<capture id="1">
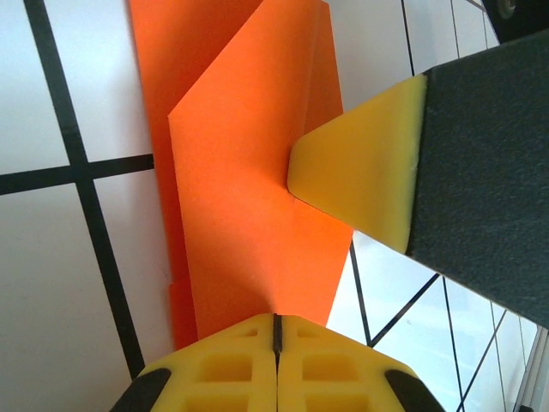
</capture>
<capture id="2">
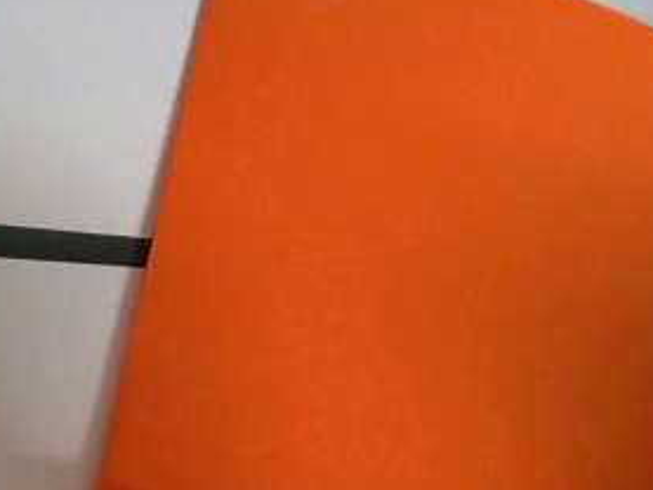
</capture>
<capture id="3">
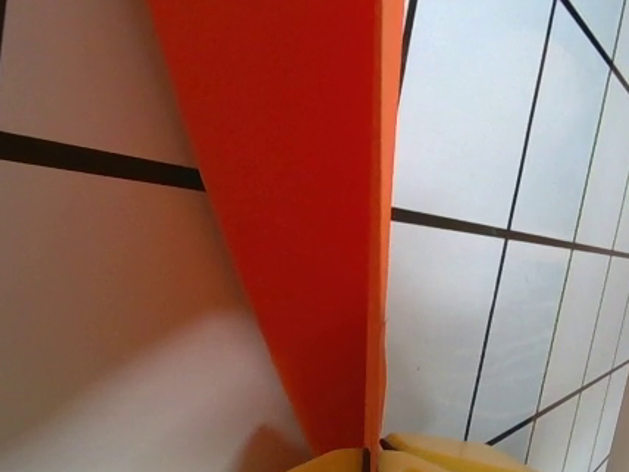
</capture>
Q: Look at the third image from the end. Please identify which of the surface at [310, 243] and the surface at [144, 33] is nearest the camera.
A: surface at [144, 33]
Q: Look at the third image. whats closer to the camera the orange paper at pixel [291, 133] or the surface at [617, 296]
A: orange paper at pixel [291, 133]
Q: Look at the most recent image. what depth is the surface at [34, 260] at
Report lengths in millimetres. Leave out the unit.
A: 93
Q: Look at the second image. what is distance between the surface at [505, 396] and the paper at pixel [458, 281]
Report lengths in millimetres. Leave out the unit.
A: 20
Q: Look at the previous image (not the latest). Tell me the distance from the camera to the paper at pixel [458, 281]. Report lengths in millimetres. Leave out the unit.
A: 153
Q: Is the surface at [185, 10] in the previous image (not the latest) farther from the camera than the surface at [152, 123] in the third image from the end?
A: Yes
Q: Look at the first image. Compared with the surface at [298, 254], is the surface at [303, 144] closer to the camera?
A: Yes
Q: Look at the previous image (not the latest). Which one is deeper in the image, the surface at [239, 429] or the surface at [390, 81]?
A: surface at [390, 81]
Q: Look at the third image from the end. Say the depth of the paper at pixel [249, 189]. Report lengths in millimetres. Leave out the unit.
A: 92
